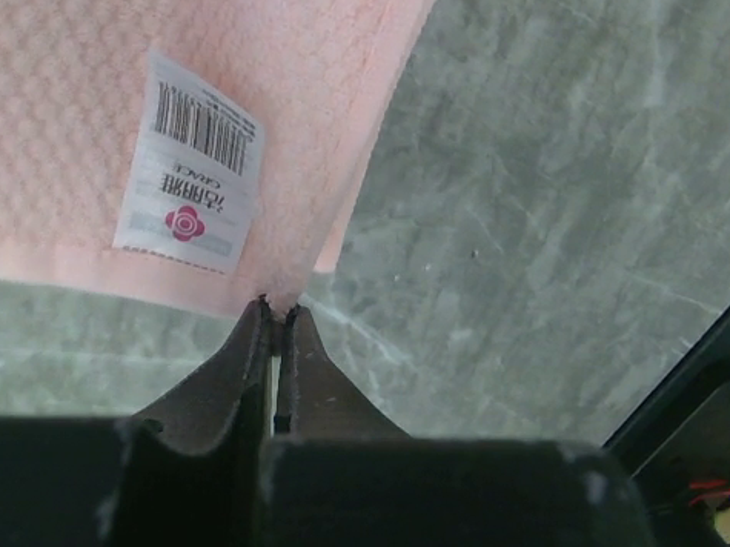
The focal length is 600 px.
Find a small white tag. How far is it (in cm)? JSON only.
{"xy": [192, 188], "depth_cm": 14.4}
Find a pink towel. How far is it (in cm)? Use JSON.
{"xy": [8, 8], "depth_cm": 11.3}
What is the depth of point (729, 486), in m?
0.288
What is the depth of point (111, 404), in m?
0.202
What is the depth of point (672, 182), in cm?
19.3
